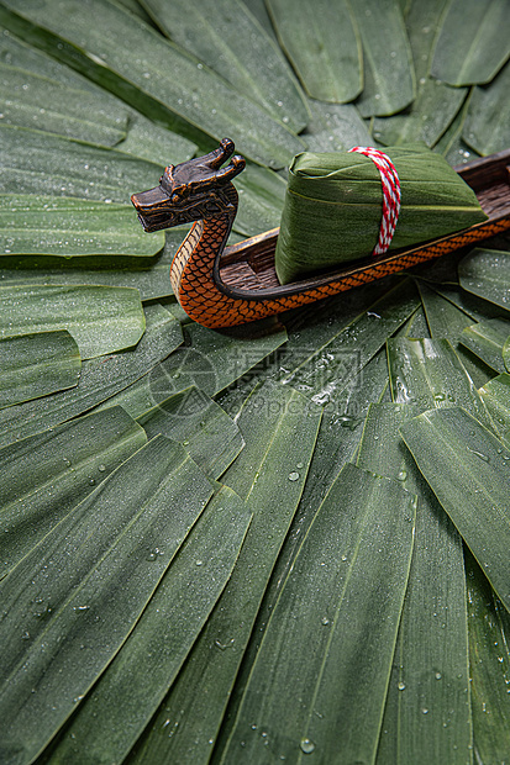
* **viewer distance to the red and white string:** 0.29 metres
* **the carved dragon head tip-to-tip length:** 0.05 metres
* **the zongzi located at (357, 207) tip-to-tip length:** 0.08 metres
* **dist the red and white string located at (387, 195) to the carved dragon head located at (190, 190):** 0.09 metres
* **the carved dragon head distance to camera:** 0.26 metres
